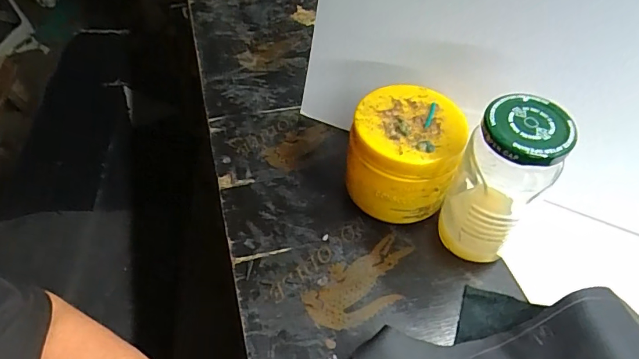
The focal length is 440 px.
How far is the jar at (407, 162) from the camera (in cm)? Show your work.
Edge pixels: (407, 84), (407, 224)
True span ≈ 12.1 cm
Span in pixels = 224 − 84 = 140 px
Depth = focal length × true span / span in pixels = 440 × 12.1 / 140 = 38.0 cm
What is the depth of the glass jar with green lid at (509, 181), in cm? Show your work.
Edge pixels: (544, 98), (463, 259)
True span ≈ 13.7 cm
Span in pixels = √((544 − 463)² + (259 − 98)²) = 180 px
Depth = focal length × true span / span in pixels = 440 × 13.7 / 180 = 33.5 cm
